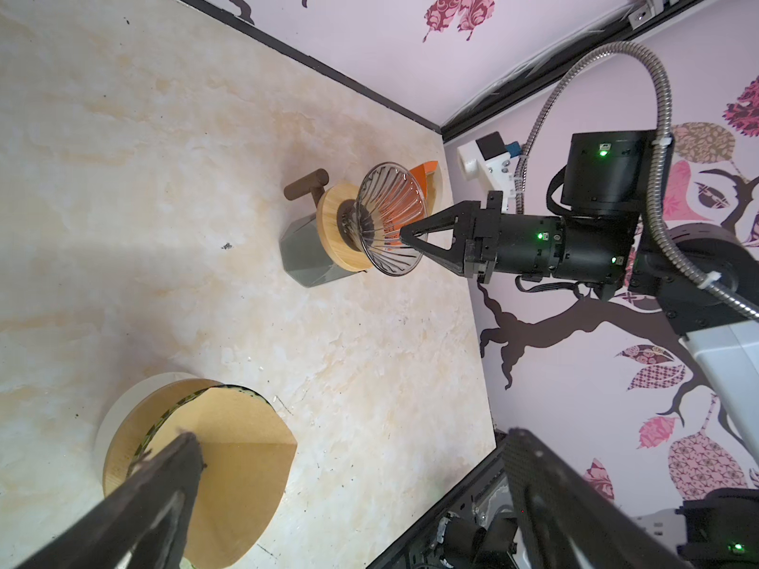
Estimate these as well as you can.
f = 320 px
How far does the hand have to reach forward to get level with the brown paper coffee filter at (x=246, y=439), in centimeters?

9.4 centimeters

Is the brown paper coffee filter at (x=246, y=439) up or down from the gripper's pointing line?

down

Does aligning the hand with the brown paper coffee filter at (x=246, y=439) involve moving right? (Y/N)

N

